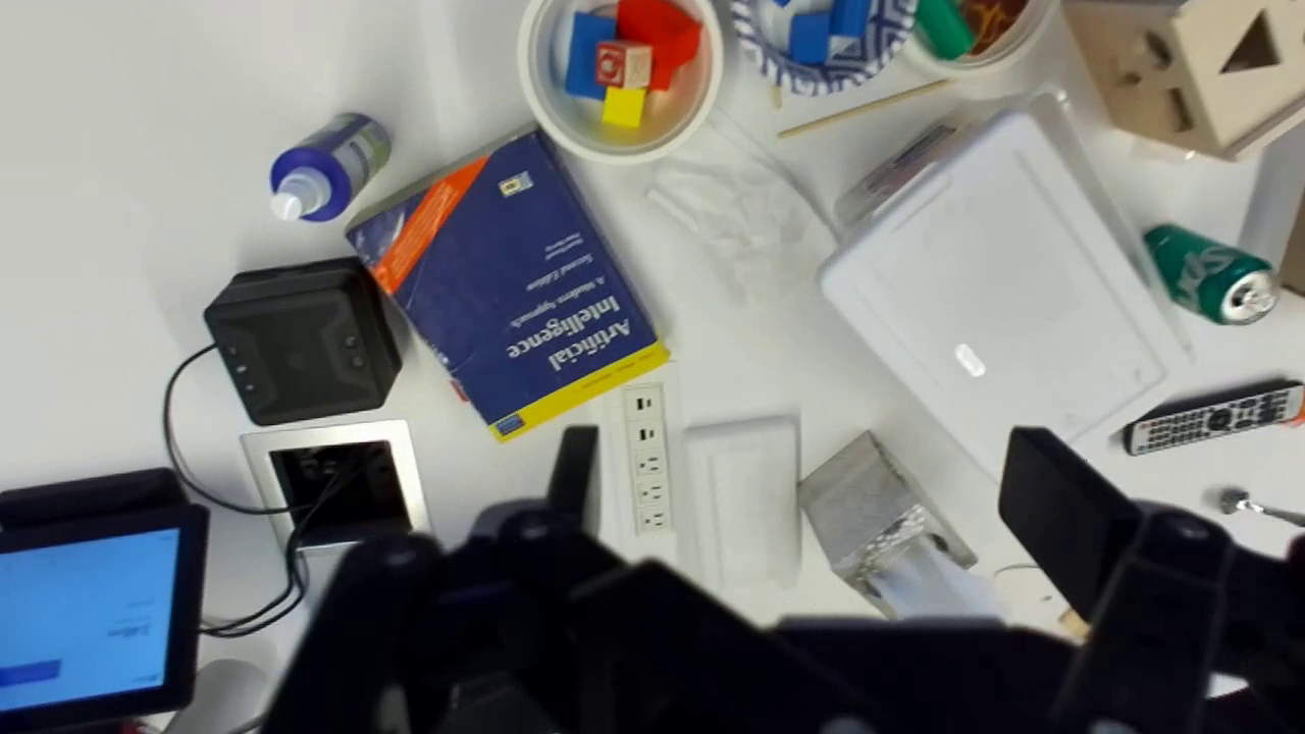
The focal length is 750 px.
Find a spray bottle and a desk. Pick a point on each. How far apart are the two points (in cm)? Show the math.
Spray bottle: pixel (334, 163), depth ≈ 51.8 cm
Desk: pixel (121, 132), depth ≈ 59.8 cm
Difference in the image plane ≈ 21.0 cm
Depth difference = 59.8 − 51.8 = 8.0 cm
Distance = √(difference in the image plane² + depth difference²) = √(21.0² + 8.0²) = 22.5 cm
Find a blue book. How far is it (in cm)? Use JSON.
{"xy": [526, 276], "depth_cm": 65.5}
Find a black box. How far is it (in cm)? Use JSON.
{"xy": [299, 345], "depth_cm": 62.8}
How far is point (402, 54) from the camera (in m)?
0.60
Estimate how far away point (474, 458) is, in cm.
79.8
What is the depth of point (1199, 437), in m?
0.88
